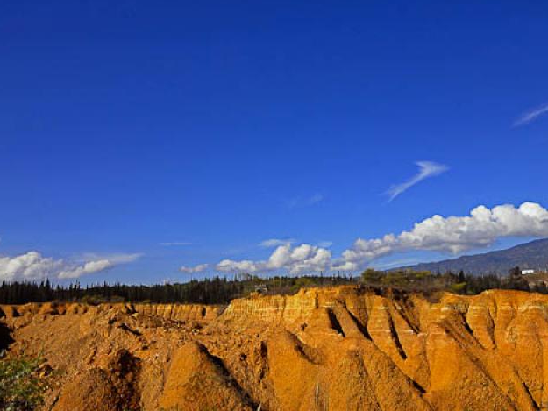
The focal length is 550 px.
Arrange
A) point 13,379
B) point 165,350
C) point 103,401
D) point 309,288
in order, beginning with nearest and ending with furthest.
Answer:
point 13,379
point 103,401
point 165,350
point 309,288

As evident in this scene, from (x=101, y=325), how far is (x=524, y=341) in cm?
5135

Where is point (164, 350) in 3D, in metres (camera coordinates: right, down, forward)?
(-11.44, 15.18, 57.91)

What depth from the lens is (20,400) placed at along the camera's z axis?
18.3 meters

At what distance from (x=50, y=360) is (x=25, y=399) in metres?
61.6

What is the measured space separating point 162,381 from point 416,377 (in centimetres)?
2450

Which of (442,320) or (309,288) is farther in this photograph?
(309,288)

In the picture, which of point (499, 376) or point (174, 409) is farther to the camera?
point (499, 376)

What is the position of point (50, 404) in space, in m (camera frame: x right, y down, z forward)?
(-20.31, 18.13, 50.71)

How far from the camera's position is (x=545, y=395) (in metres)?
49.5

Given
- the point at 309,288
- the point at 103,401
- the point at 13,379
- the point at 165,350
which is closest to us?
the point at 13,379

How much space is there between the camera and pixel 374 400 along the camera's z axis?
1912 inches

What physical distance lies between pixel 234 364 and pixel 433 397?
19.4 m

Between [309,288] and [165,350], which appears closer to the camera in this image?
[165,350]

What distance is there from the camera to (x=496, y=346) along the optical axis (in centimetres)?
5590

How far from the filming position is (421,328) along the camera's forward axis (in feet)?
203

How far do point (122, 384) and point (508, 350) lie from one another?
3774 cm

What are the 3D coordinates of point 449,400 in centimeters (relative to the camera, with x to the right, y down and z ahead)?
(1565, 1748, 4866)

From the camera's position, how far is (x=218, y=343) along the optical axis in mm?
59553

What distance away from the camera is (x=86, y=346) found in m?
70.8

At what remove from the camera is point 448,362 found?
52122 millimetres

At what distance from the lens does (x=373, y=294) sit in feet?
214

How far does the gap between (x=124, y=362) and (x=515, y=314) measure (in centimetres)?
4065
